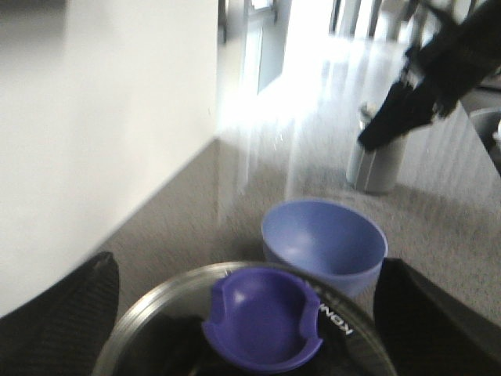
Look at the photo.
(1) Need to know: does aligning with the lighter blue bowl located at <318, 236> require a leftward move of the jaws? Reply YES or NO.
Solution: NO
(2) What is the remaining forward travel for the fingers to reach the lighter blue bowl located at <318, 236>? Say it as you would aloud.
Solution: thirty-seven centimetres
